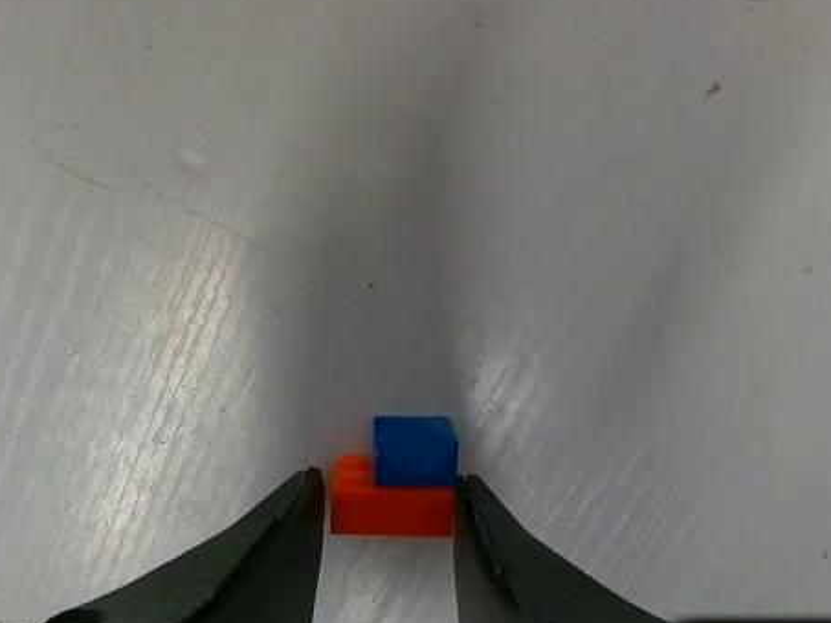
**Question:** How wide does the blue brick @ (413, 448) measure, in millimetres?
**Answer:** 16 millimetres.

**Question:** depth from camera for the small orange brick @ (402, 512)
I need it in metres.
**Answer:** 0.14 metres.

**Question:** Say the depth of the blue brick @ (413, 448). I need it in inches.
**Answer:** 6 inches.

